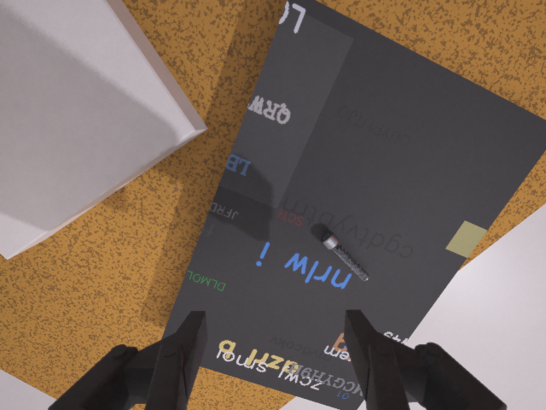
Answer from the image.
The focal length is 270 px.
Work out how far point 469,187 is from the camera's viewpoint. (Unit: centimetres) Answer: approx. 12.7 centimetres
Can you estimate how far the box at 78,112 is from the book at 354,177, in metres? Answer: approx. 0.121 metres
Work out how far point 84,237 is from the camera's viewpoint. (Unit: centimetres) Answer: approx. 15.4 centimetres
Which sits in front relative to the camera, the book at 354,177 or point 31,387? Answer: the book at 354,177
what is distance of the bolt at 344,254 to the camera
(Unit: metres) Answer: approx. 0.131 metres
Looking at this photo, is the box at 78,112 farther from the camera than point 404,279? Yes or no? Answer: no
